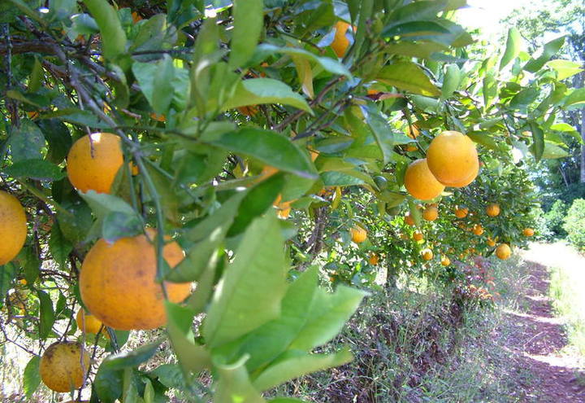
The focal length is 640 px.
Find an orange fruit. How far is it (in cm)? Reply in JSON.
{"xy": [129, 282], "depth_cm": 50.1}
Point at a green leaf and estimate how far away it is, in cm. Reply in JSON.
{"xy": [249, 285], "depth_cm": 39.4}
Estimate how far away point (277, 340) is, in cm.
45.2
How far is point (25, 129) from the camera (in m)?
0.740
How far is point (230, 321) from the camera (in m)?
0.411
